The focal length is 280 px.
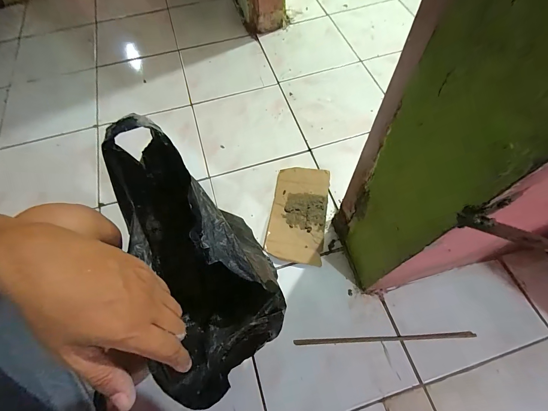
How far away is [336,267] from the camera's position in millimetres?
655

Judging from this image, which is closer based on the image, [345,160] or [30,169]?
[345,160]

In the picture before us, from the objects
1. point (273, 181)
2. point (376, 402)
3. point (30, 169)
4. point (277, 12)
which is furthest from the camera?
point (277, 12)

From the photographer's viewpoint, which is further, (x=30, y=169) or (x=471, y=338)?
(x=30, y=169)

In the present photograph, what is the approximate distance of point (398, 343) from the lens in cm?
57.8

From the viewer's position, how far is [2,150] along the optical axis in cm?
89.0

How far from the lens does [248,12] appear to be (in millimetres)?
1250

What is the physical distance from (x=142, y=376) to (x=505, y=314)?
756 millimetres

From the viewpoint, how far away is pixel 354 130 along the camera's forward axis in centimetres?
84.8

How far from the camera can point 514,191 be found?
235 mm

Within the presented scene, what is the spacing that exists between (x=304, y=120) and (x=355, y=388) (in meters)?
0.71

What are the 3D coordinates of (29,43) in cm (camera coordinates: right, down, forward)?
(-110.2, -73.0, 126.3)

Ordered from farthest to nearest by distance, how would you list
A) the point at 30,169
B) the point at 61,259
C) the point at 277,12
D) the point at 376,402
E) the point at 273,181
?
the point at 277,12 > the point at 30,169 > the point at 273,181 > the point at 376,402 > the point at 61,259

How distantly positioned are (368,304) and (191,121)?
0.74 m

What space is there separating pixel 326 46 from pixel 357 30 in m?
0.17

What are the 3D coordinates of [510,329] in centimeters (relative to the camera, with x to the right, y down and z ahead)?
(49.3, 25.9, 58.7)

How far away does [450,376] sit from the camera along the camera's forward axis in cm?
55.2

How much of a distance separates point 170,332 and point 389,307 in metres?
0.51

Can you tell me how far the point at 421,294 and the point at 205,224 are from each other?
0.50m

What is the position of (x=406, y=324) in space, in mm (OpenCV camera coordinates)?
(279, 251, 592)

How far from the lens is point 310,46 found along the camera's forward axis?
1053 mm

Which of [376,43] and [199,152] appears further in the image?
[376,43]

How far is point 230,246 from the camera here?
0.42 metres
